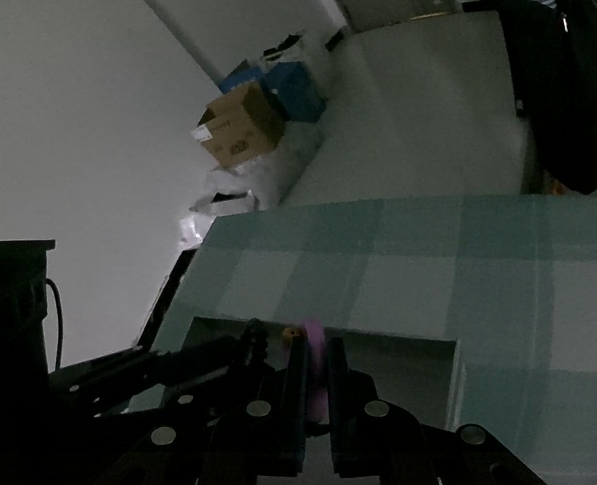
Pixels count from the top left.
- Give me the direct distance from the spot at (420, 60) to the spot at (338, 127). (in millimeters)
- That's roughly 606 millimeters.
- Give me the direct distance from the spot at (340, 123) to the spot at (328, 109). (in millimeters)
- That's roughly 178 millimeters.
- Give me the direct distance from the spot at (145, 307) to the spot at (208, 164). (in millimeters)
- That's roughly 597 millimeters.
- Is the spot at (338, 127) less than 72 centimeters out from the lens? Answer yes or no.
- no
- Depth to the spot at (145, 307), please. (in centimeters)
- Around 100 centimeters.
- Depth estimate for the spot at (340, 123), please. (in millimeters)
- Its depth is about 1201 millimeters.
